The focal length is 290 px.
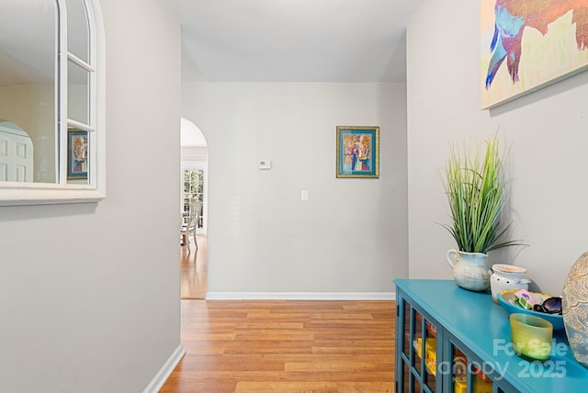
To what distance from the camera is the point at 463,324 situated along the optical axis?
0.89m

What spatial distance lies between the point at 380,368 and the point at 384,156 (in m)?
2.19

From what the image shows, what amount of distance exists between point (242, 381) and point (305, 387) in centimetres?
41

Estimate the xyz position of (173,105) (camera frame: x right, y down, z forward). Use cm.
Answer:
(-84, -64, 202)

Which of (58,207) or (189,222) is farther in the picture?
(189,222)

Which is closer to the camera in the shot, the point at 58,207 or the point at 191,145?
the point at 58,207

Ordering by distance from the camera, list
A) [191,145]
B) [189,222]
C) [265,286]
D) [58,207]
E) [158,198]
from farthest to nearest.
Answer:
[191,145] > [189,222] > [265,286] > [158,198] > [58,207]

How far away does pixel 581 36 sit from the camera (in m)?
0.83

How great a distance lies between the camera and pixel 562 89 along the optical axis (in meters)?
0.91

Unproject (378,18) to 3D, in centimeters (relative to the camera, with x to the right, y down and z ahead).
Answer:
(61, -129, 211)

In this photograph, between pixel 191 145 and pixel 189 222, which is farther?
pixel 191 145

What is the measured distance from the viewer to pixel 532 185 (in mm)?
1038

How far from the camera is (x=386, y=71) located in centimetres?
302

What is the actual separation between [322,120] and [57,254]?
279 centimetres

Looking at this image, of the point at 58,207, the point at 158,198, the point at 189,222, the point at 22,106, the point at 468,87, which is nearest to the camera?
the point at 22,106

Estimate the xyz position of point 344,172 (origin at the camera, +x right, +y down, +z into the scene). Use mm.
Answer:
(575, -280, 3334)

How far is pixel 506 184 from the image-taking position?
45.9 inches

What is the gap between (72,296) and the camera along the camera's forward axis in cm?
109

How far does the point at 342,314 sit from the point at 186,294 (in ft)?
6.10

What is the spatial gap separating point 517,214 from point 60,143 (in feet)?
5.60

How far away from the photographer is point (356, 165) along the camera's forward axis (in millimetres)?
3342

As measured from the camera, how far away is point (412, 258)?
2.07m

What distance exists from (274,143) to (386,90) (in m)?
1.44
